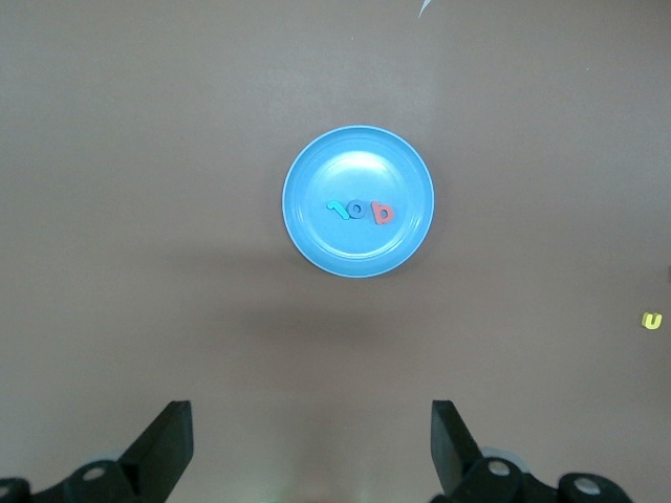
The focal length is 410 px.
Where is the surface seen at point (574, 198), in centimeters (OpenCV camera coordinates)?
(32.8, -8.0, 56.2)

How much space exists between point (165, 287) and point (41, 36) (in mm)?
343

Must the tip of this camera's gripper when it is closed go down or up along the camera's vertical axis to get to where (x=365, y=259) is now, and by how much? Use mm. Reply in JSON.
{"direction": "up", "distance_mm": 58}

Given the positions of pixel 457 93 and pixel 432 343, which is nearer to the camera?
pixel 457 93

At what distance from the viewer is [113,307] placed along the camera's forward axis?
22.33 inches

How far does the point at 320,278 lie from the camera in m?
0.57

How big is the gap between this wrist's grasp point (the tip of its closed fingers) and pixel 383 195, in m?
0.41

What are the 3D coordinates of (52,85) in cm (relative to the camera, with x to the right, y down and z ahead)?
(-35.8, -21.4, 50.5)

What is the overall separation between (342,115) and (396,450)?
1.658 ft

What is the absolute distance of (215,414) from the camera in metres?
0.61

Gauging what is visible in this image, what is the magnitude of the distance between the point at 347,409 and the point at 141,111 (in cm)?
50.5

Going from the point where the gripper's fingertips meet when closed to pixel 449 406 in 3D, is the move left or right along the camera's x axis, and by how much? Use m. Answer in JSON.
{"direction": "right", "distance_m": 0.049}

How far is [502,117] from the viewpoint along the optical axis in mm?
536

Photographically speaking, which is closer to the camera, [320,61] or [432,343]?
[320,61]

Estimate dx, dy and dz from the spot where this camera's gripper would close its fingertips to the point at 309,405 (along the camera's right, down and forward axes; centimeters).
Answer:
(-3.3, 16.2, 44.6)

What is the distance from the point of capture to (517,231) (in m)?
0.57

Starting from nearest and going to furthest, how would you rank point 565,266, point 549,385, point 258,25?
point 258,25
point 565,266
point 549,385

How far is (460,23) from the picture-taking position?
0.51 meters

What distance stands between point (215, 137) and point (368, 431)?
0.48m

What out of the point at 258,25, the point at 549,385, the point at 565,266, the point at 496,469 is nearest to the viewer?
the point at 496,469

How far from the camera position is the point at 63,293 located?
1.838 feet

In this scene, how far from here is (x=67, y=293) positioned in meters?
0.56

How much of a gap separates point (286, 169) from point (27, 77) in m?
0.34

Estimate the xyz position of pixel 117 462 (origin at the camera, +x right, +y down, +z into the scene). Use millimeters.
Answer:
(-62, 58, 114)

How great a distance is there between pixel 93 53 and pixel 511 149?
21.59 inches

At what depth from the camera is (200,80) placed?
51.1 centimetres

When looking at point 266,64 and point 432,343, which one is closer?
point 266,64
